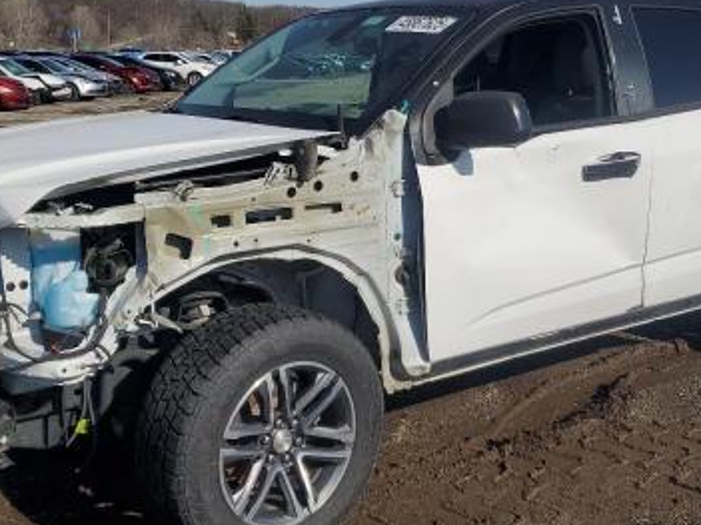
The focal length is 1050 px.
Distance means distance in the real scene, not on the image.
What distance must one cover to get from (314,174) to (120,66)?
3940 cm

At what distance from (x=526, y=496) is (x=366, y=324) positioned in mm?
926

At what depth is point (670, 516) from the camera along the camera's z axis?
12.7 ft

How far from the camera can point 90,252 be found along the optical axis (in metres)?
3.34

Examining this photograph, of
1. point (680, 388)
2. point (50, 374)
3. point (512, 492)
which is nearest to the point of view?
point (50, 374)

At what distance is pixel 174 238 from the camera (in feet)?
11.2

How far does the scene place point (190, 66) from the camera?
46.3m

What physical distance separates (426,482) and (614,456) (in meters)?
0.84

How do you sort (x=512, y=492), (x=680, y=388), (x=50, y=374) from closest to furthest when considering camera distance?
(x=50, y=374) → (x=512, y=492) → (x=680, y=388)

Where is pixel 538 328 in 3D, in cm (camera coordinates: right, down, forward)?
(78, 28, 435)

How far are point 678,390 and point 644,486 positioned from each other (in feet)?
4.02

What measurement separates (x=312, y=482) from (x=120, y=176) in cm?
127

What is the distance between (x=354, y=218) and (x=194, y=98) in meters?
1.56

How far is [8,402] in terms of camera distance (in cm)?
342

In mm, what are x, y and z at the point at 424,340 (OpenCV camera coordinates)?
(284, 298, 4011)

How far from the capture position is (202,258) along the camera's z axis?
11.4ft

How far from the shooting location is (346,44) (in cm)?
466

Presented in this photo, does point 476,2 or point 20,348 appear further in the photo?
point 476,2

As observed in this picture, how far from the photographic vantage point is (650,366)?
5.65 m

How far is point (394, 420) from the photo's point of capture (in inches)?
197

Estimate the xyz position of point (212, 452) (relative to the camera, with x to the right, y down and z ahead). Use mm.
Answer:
(-437, 604, 3365)

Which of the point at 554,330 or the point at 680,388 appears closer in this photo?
the point at 554,330

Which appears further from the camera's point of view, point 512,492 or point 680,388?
point 680,388
